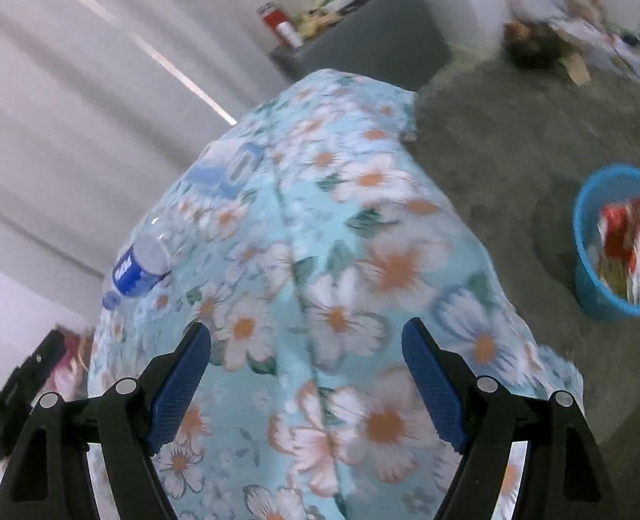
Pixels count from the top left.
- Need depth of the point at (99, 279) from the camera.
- The point at (99, 279) sits about 130.9 cm away.
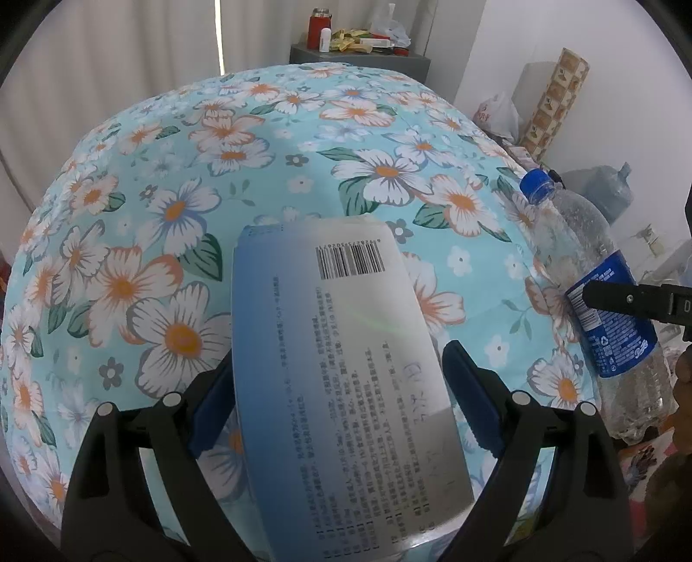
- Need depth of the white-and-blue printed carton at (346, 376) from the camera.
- The white-and-blue printed carton at (346, 376) sits about 8.3 cm away.
